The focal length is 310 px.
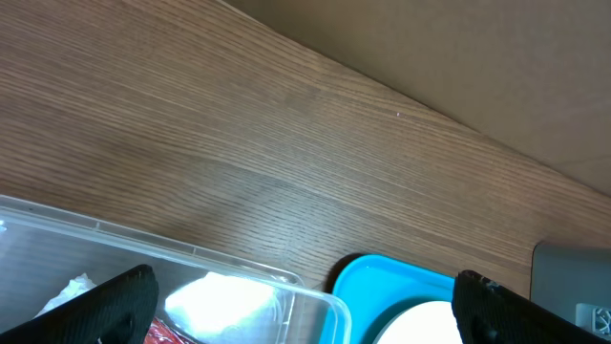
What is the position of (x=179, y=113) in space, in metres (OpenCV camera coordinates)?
(-0.129, -0.060, 0.316)

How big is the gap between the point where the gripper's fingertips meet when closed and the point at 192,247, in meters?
0.232

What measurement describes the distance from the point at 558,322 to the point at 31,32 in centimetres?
41.2

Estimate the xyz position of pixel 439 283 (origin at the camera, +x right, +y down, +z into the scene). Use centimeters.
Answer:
(16.0, 13.3, 37.1)

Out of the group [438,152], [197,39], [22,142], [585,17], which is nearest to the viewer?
[585,17]

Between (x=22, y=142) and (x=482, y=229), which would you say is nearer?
(x=22, y=142)

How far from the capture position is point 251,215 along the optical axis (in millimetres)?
321

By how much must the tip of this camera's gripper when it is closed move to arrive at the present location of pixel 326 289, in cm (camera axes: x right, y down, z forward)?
(2.2, 9.2, 23.8)

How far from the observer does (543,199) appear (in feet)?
1.524

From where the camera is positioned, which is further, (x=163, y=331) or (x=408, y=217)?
(x=408, y=217)

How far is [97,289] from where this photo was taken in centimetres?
7.4

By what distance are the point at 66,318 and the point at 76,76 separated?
0.310 m

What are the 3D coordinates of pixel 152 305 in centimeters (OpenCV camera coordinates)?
(-4.7, 4.0, 9.4)

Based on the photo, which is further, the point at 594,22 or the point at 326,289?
the point at 326,289

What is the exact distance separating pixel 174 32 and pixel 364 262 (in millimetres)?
322

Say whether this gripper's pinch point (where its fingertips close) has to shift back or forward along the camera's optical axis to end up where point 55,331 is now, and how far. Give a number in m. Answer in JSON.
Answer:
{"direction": "back", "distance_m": 0.037}

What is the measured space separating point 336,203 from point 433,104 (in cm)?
19.7

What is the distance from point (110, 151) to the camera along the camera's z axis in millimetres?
290

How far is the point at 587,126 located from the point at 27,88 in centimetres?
58.9

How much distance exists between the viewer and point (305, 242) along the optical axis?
0.335m

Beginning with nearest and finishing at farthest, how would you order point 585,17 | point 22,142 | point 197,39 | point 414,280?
point 585,17 < point 22,142 < point 197,39 < point 414,280

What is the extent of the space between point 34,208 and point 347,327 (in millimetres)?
277

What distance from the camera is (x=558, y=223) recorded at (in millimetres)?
466

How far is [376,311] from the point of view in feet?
1.131

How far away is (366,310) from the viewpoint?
0.341 meters

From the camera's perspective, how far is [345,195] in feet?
1.180

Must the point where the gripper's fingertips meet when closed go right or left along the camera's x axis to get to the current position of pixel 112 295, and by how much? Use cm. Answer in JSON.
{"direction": "left", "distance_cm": 4.6}
